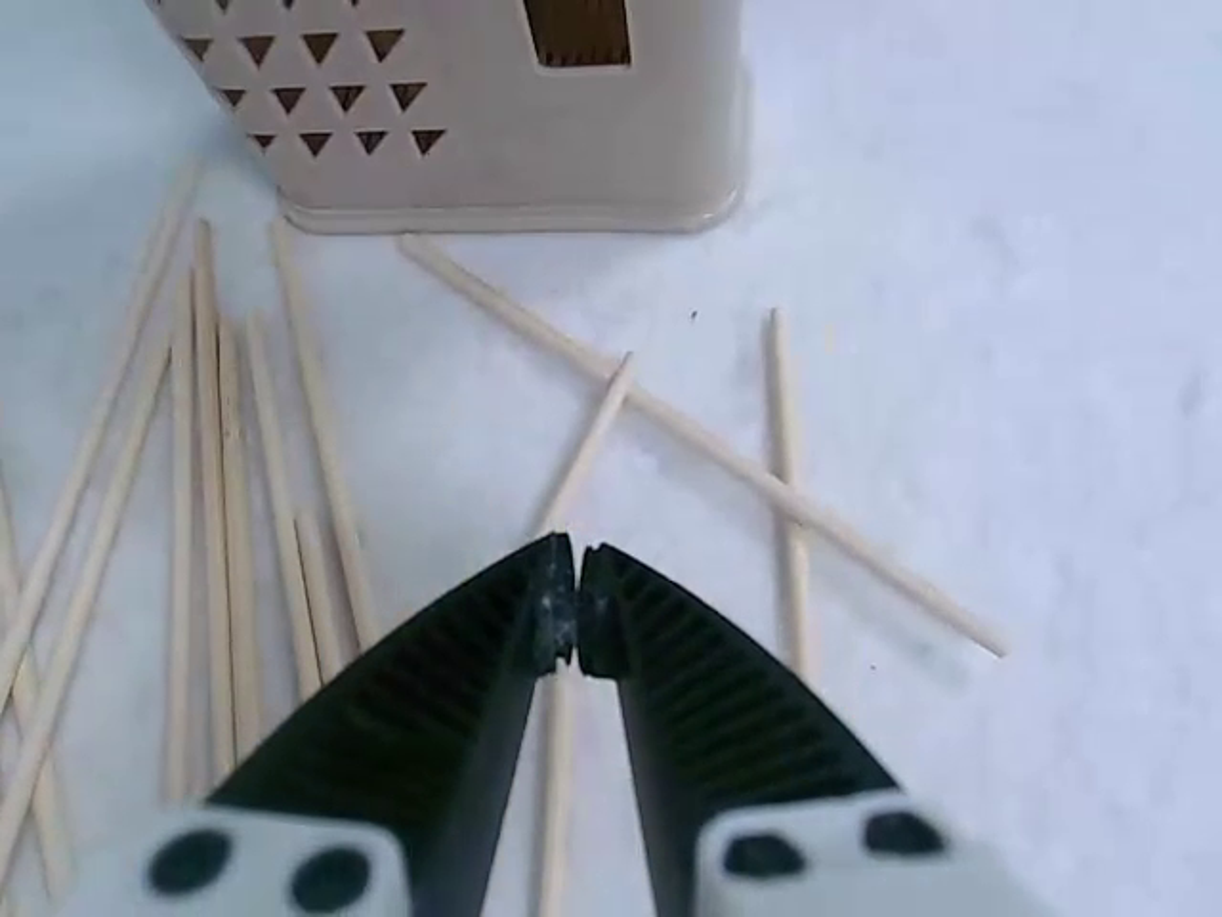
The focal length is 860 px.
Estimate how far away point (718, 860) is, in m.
0.074
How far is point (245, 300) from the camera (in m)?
0.274
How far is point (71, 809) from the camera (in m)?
0.210
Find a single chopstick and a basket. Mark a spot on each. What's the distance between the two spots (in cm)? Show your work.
Single chopstick: at (592, 430), depth ~ 23.2 cm
Basket: at (478, 115), depth ~ 22.7 cm
Offset in the image plane ~ 8.8 cm
Depth offset = 23.2 - 22.7 = 0.5 cm
Straight-line distance = sqrt(offset in the image plane**2 + depth offset**2) = sqrt(8.8**2 + 0.5**2) = 8.8 cm
